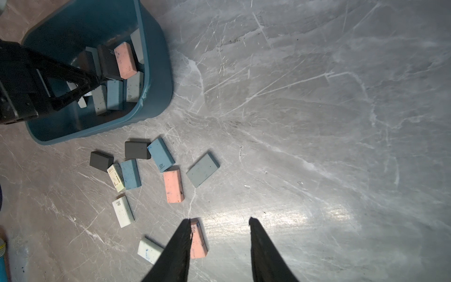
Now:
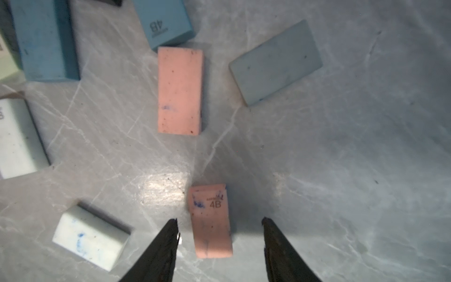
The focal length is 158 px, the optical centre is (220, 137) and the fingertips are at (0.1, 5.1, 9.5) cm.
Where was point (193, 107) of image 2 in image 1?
[177, 191]
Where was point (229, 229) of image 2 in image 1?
[201, 243]
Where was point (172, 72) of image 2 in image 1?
[168, 180]
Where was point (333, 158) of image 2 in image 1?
[240, 203]
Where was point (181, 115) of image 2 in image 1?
[174, 195]
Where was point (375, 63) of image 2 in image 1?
[243, 159]
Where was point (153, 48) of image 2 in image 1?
[161, 172]
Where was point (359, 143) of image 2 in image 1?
[249, 194]
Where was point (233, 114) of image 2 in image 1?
[194, 189]
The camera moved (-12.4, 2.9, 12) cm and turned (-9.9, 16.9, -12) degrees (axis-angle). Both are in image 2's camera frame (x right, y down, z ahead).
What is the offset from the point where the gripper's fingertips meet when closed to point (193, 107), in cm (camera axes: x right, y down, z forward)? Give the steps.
In image 1: (177, 191)
Lens distortion: small
With the camera's turn undone = (177, 191) rotated by (9.9, -16.9, 12) degrees = (115, 151)
Disparity in x = 115 - 193 = -78 px
Pixels from centre = 115 - 220 = -105 px
Depth = (focal length * move right - pixels from centre * move ahead) / disparity = (158 * (-12.4) - (-105) * 12) / (-78) = (-1959.2 - (-1260)) / (-78) = -699.2 / (-78) = 9.0 cm
Right of the camera = (x - centre x) * depth / focal length = (193 - 220) * 9.0 / 158 = -1.5 cm
Down from the camera = (y - centre y) * depth / focal length = (107 - 137) * 9.0 / 158 = -1.7 cm
Offset = (right, down, depth) - fingertips = (-1.5, -1.7, 9.0) - (0.1, 5.1, 9.5) = (-1.6, -6.8, -0.5) cm
Would the fingertips close on that exact spot? no
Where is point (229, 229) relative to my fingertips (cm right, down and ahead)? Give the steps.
In image 1: (201, 243)
Lens distortion: small
With the camera's turn undone = (201, 243) rotated by (9.9, -16.9, 12) degrees = (135, 204)
Disparity in x = 135 - 229 = -94 px
Pixels from centre = 135 - 220 = -85 px
Depth = (focal length * move right - pixels from centre * move ahead) / disparity = (158 * (-12.4) - (-85) * 12) / (-94) = (-1959.2 - (-1020)) / (-94) = -939.2 / (-94) = 10.0 cm
Right of the camera ~ 0.5 cm
Down from the camera ~ 5.4 cm
Offset = (right, down, depth) - fingertips = (0.5, 5.4, 10.0) - (0.1, 5.1, 9.5) = (0.4, 0.3, 0.5) cm
Would the fingertips close on that exact spot? yes
